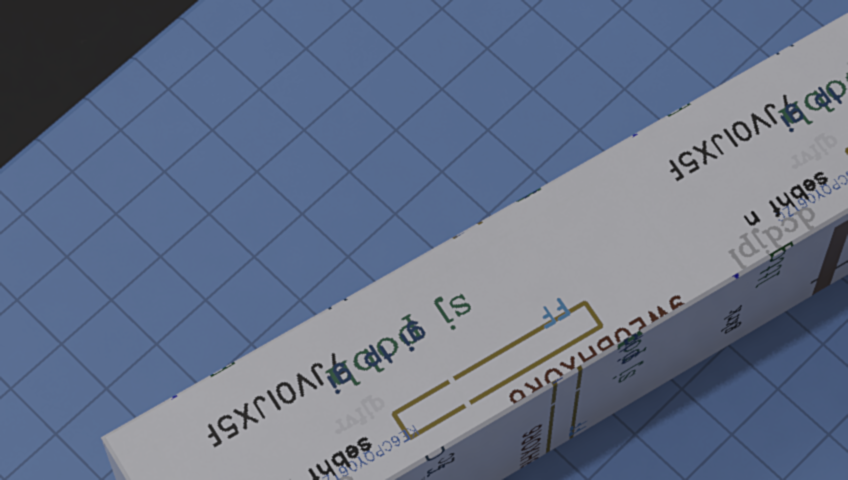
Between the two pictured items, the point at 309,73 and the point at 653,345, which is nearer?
the point at 653,345

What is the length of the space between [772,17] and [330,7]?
0.107 metres

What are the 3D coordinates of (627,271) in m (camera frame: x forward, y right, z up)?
(0.564, 0.044, -0.007)

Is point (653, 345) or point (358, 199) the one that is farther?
point (358, 199)

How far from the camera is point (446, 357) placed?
0.556 metres

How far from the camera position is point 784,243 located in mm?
566

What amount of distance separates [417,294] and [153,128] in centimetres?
9.9

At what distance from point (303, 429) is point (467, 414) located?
0.113ft

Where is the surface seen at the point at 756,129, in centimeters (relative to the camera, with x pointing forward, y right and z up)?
(57.7, 7.3, 2.4)

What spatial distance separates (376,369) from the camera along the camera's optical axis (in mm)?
555

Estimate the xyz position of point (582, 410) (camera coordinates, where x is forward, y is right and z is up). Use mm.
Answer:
(582, 35, -38)

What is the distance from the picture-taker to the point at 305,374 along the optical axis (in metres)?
0.555

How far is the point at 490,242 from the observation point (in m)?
0.567

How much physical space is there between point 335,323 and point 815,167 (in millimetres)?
110

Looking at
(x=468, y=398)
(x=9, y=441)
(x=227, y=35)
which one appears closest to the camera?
(x=468, y=398)

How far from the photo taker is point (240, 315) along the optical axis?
0.609 m

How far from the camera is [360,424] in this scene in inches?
21.67

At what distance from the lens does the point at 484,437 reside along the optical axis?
55.7 centimetres

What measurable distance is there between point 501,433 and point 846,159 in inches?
3.80

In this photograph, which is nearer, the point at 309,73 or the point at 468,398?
the point at 468,398

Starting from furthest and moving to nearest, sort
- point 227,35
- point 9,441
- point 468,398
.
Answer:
point 227,35 → point 9,441 → point 468,398

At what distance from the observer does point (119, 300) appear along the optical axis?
0.610 meters
